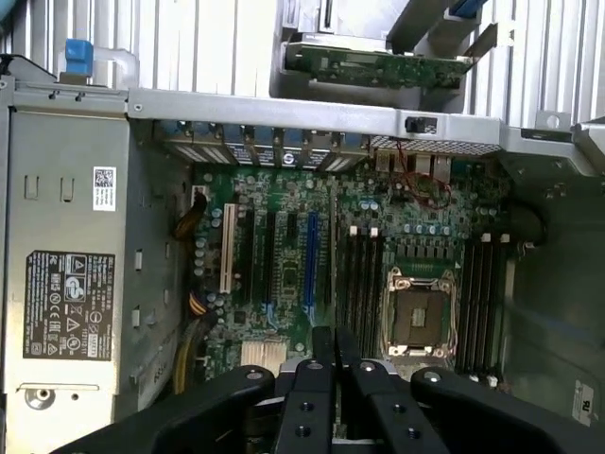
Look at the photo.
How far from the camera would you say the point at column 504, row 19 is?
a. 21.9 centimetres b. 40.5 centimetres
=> b. 40.5 centimetres
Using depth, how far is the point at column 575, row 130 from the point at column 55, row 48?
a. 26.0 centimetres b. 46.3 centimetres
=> b. 46.3 centimetres
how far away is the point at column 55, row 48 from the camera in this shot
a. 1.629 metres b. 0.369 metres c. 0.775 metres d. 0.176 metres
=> b. 0.369 metres
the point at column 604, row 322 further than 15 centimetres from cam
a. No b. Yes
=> b. Yes
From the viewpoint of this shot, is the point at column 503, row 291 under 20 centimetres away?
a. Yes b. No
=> b. No
